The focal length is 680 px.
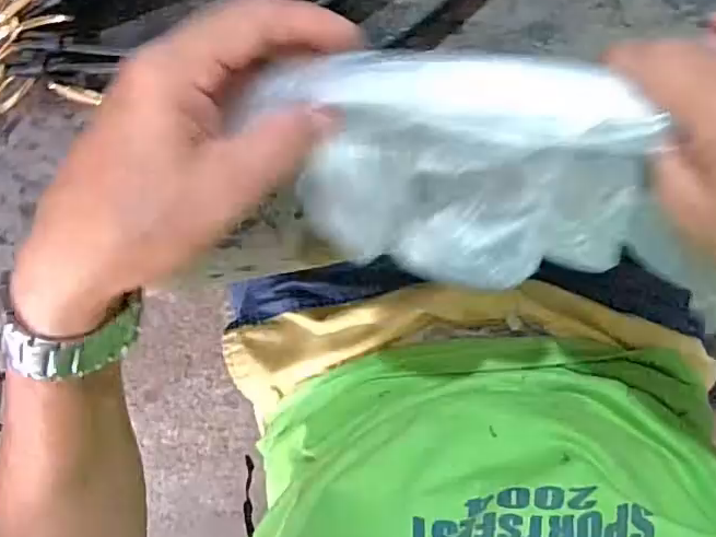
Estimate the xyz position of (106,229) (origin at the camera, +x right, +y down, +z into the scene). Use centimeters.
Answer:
(-8.6, -1.1, 21.9)

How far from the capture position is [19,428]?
0.859 feet

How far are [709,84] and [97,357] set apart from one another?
0.262 meters

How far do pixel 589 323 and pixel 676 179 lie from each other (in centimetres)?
20.9

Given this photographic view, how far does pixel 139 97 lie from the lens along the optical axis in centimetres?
21.4

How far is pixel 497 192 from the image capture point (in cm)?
29.0

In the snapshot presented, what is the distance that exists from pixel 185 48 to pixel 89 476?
19.1 cm

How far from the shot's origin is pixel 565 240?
297 mm

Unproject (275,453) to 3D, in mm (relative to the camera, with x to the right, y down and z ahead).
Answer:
(-62, 140, 490)

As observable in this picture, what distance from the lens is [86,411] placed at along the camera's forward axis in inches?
10.26

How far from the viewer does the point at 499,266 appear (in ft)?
0.998

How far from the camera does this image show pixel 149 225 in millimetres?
222

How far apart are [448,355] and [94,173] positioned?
299 millimetres

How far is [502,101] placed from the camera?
0.259 metres

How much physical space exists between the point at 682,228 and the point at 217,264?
0.247m

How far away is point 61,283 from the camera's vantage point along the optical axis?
0.223 m

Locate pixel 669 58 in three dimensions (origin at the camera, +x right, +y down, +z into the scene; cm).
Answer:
(12.6, -8.1, 24.1)
